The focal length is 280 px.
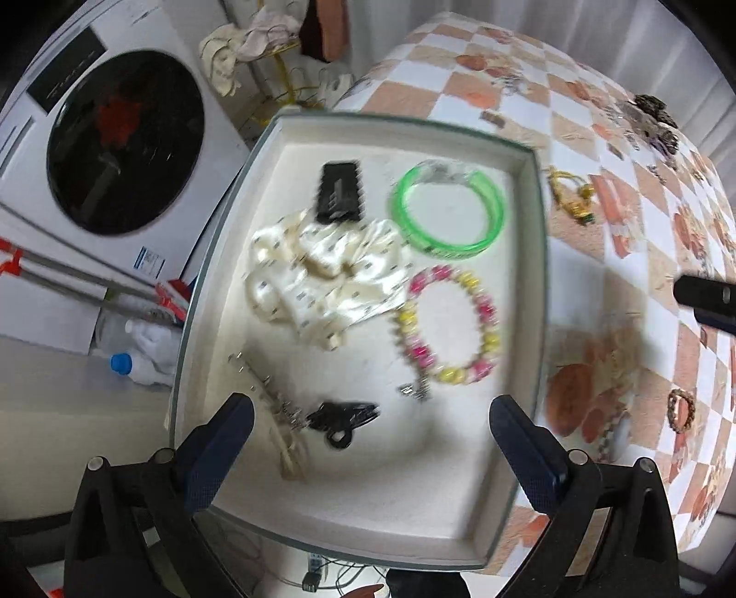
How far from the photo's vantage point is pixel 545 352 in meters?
0.136

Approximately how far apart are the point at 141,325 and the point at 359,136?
28.54 inches

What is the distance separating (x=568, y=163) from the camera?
0.659 feet

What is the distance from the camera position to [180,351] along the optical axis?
0.148 metres

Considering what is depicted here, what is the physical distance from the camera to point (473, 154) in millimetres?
192

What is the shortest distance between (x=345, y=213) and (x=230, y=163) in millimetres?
930

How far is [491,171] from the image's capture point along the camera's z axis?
0.196 m

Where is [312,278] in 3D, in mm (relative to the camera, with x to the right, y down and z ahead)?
(-33, -20, 157)

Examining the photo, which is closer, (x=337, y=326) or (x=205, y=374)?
(x=337, y=326)

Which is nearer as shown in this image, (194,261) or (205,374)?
(205,374)

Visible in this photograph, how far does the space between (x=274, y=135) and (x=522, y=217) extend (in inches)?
8.14

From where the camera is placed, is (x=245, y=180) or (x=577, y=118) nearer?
(x=245, y=180)

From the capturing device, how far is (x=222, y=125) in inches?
26.31

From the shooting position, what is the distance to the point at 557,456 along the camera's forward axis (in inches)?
2.48

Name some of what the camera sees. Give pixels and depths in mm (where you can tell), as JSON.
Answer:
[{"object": "checked tablecloth", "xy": [598, 221], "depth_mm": 186}, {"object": "grey-rimmed white tray", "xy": [536, 285], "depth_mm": 156}, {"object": "brown bead bracelet", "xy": [680, 409]}, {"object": "cream scrunchie", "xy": [321, 275], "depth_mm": 161}, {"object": "pale hair pin", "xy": [275, 409], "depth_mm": 162}, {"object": "green bangle", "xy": [448, 209]}]

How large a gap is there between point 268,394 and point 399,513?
11.4 centimetres

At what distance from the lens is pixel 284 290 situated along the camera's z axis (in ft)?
0.424

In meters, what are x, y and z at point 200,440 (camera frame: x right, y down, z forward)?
(-0.052, 0.038, 0.068)
